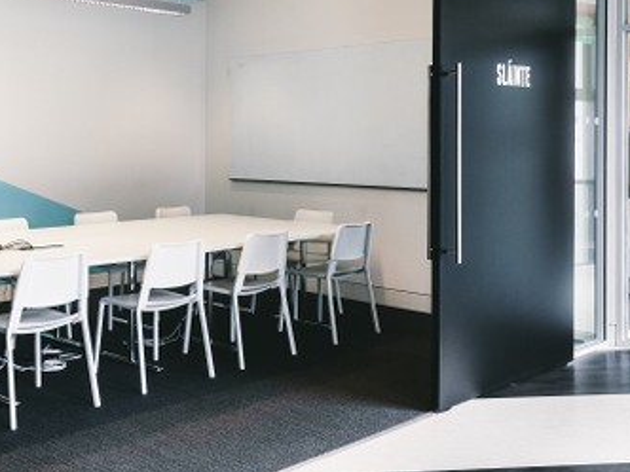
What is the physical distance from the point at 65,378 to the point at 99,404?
2.23 feet

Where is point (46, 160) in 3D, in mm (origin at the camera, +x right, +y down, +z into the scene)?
(-2590, -726, 7717)

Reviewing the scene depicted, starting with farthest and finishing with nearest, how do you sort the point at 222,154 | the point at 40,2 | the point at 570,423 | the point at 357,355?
the point at 222,154 > the point at 40,2 > the point at 357,355 > the point at 570,423

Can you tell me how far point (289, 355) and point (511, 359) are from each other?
1.50 m

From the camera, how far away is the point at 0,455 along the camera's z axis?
3855mm

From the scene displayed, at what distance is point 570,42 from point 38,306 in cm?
385

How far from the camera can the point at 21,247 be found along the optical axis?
5020mm

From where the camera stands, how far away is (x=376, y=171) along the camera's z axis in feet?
25.4

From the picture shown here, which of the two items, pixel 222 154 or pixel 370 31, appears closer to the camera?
pixel 370 31

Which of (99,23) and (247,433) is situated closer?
(247,433)

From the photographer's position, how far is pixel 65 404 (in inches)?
183

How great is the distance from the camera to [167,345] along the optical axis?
6.15 m

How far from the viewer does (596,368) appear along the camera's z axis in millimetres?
5851

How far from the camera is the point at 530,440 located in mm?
4404

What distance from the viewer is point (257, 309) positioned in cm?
760

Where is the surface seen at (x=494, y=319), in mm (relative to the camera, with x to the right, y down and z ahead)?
(1052, 488, 5170)

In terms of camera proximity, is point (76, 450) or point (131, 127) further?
point (131, 127)

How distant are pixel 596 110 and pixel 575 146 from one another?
451mm

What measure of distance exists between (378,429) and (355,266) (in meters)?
3.31

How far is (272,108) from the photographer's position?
8464 millimetres

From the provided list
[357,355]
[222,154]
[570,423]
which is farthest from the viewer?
[222,154]

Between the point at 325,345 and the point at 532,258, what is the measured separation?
1.68 meters

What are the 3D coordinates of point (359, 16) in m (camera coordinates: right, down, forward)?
(0.42, -2.07, 7.76)
